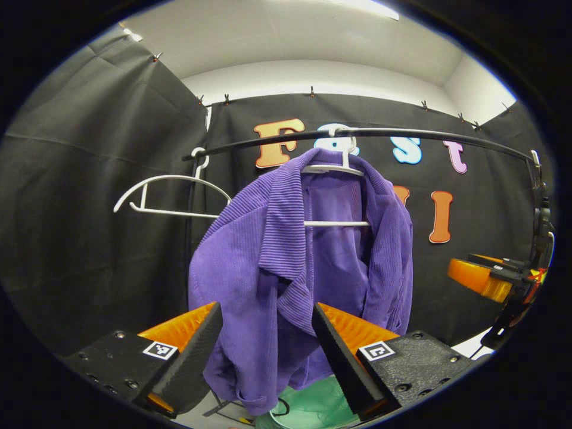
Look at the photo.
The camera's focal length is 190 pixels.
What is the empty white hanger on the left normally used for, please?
Hanging up clothes
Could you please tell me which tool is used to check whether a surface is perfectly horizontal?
A spirit level
How far is the purple ribbed corduroy jacket at pixel (270, 262) away from the glossy black rail at pixel (366, 133)?
They're about 288 millimetres apart.
Does the glossy black rail at pixel (366, 133) appear deeper in the image than the purple ribbed corduroy jacket at pixel (270, 262)? Return a boolean.
true
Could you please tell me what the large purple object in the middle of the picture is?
It is a purple corduroy jacket.
How far into the scene is point (247, 255), counting from the camera?
208 millimetres from the camera.
For the log: distance between point (247, 255) and point (356, 171)?
About 231 millimetres apart.
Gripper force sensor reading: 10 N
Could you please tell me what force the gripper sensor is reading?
The gripper force sensor is reading 10 N.
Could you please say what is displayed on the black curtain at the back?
Colourful letters
